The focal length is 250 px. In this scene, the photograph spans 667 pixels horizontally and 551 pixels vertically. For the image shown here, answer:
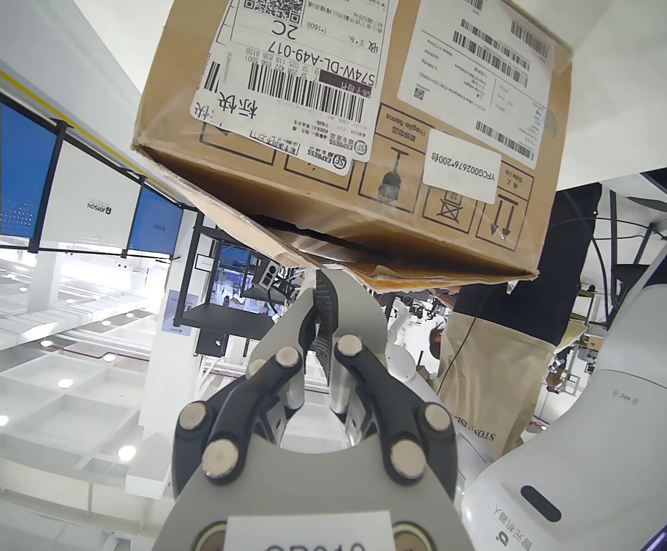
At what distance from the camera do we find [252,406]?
6.9 centimetres

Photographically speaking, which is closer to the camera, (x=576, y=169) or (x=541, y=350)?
(x=576, y=169)

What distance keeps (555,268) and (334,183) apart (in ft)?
3.115

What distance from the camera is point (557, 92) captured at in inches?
5.63

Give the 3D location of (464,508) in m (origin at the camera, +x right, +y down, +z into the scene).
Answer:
(0.281, 0.458, 0.483)

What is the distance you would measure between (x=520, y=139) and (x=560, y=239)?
891mm

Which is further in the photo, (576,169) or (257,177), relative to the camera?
(576,169)

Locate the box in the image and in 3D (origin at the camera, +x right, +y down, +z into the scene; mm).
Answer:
(365, 131), at (19, -70, 116)

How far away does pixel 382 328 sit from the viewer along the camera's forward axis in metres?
0.100

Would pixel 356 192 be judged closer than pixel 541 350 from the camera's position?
Yes

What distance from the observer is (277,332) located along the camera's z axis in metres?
0.099

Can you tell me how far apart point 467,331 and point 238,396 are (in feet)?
2.966

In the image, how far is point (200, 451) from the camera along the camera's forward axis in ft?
0.202

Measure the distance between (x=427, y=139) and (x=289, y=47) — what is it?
7.8 cm

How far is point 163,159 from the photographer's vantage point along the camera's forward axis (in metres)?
0.108

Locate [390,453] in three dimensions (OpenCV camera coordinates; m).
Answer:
(0.015, 0.040, 0.057)

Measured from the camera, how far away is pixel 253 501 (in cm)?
5.2

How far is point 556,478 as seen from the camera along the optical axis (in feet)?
1.213
